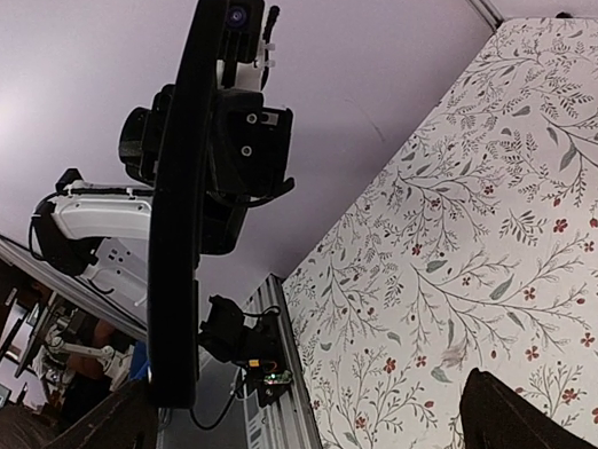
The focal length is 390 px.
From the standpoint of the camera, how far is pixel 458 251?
17.68 inches

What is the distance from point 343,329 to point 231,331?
6.89 inches

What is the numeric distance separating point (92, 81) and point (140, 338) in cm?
55.9

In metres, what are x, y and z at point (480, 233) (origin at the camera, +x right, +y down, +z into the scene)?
(0.217, 0.012, 0.435)

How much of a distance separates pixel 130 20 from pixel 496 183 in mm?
641

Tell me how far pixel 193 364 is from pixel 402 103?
0.734 metres

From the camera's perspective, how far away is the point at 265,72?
0.279m

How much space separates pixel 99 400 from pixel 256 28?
3661 mm

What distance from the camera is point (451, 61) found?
2.336ft

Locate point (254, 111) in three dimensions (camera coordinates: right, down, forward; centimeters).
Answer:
(-2.8, -7.1, 24.0)

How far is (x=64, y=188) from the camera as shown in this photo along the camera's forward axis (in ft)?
1.404

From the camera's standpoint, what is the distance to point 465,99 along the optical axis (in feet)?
1.976

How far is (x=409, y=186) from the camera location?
24.06 inches

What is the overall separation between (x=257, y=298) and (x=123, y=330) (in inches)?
12.49

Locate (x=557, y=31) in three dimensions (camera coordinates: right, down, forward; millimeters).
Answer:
(414, -303, 475)

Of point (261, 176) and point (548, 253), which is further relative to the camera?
point (548, 253)

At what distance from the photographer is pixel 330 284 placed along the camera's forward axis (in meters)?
0.641

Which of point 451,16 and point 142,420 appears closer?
point 142,420

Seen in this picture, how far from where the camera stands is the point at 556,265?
0.326m

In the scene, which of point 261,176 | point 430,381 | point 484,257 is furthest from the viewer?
point 484,257

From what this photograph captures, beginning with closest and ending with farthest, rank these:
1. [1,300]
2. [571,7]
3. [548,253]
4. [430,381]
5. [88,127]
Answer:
1. [548,253]
2. [430,381]
3. [571,7]
4. [88,127]
5. [1,300]

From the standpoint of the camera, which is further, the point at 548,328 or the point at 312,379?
the point at 312,379

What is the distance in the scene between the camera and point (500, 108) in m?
0.515
